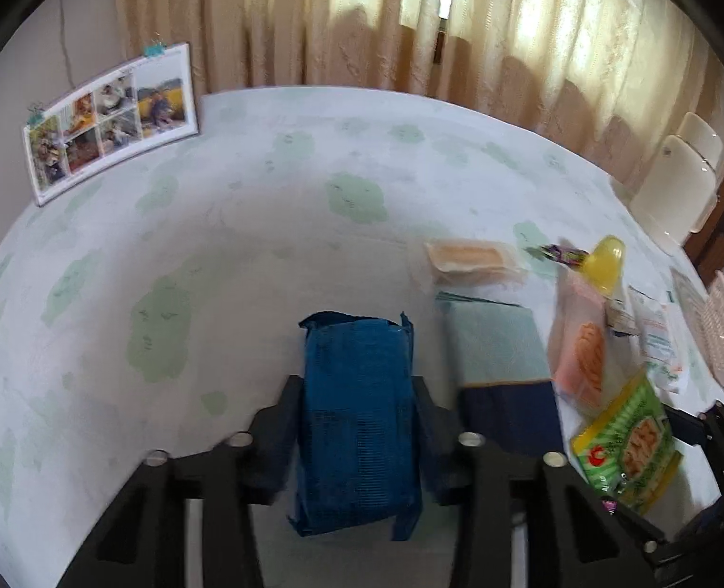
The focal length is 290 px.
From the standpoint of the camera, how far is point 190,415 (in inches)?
4.28

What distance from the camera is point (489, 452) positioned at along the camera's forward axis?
0.226 ft

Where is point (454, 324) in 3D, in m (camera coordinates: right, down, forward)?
(0.046, 0.015, 0.139)

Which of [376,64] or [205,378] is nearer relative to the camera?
[205,378]

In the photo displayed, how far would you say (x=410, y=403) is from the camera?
100 millimetres

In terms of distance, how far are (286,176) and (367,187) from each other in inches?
2.77

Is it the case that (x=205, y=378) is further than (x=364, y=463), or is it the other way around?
(x=205, y=378)

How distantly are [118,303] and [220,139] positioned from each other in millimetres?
242

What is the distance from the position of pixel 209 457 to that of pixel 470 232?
0.21 meters

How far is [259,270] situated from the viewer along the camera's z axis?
0.17 m

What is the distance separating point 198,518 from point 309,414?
73 millimetres

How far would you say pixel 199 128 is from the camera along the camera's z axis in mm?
303

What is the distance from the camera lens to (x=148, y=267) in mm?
160

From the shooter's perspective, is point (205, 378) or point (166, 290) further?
point (166, 290)

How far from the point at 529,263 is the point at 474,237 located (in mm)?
48

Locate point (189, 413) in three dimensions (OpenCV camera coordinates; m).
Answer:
(-0.079, 0.054, 0.109)

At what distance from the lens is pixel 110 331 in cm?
12.7

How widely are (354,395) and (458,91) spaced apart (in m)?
0.89

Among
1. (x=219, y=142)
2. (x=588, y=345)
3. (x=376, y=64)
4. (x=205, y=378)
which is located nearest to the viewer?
(x=205, y=378)

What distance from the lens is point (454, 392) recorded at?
12.8cm

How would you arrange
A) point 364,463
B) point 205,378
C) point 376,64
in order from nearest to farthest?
point 364,463
point 205,378
point 376,64

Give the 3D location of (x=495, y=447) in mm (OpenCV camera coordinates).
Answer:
(40, 45, 71)

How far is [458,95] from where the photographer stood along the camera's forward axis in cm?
67.9
